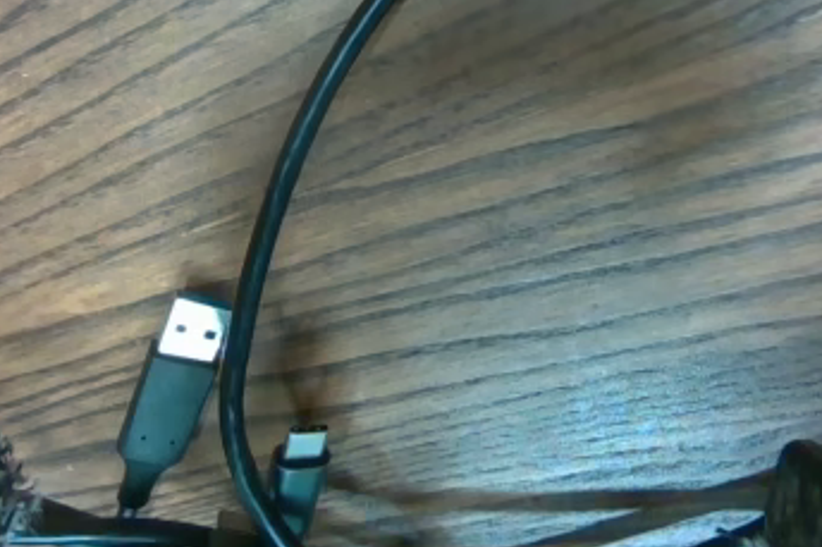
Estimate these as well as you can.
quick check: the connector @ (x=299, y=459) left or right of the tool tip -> left
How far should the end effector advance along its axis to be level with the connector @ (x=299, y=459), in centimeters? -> 5.0
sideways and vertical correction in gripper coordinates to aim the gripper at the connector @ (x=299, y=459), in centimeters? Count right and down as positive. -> [-2.0, 4.5]
